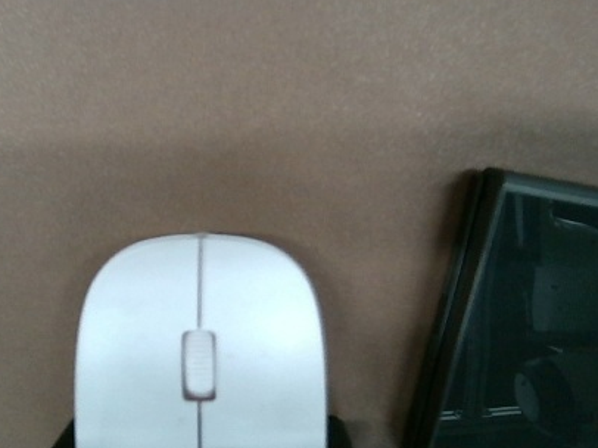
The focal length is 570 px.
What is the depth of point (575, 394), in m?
0.13
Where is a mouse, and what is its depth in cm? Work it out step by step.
Position in the image: (201, 370)
Opposite edges: (75, 416), (326, 416)
Span in pixels = 326 - 75 = 251 px
Actual span ≈ 5.4 cm
Depth = focal length × actual span / span in pixels = 570 × 5.4 / 251 = 12.3 cm
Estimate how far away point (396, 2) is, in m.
0.13
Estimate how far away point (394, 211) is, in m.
0.14
